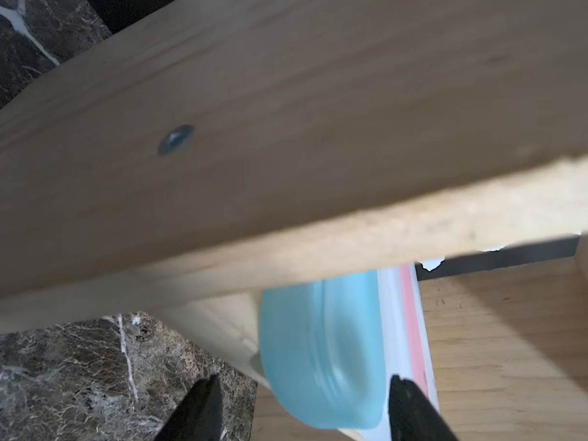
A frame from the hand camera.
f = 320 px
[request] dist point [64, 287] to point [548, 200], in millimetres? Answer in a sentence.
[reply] Measured in 3D, the distance from point [64, 287] to point [548, 200] is 81 millimetres.
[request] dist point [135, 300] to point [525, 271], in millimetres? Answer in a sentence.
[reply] Measured in 3D, the distance from point [135, 300] to point [525, 271] is 447 millimetres.
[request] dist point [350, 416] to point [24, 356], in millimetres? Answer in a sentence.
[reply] Measured in 3D, the distance from point [350, 416] to point [24, 356] is 233 millimetres.
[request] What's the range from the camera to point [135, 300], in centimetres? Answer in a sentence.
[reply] The distance between the lens and point [135, 300] is 6.6 centimetres.
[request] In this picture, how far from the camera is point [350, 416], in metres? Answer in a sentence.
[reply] Measured from the camera, point [350, 416] is 0.097 metres away.
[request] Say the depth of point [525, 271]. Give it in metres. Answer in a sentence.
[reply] Measured from the camera, point [525, 271] is 0.382 metres away.
